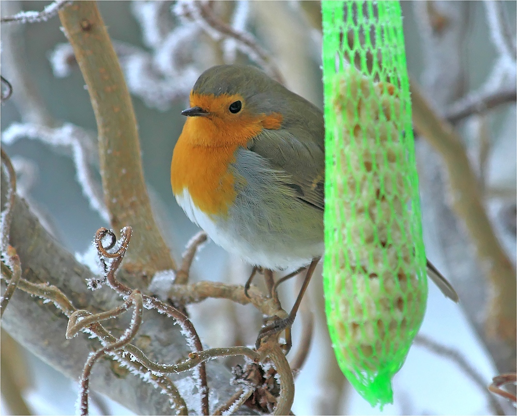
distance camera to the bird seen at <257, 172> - 39 cm
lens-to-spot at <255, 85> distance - 41 cm
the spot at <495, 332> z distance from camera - 48 cm
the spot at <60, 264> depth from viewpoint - 35 cm
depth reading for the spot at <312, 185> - 39 cm
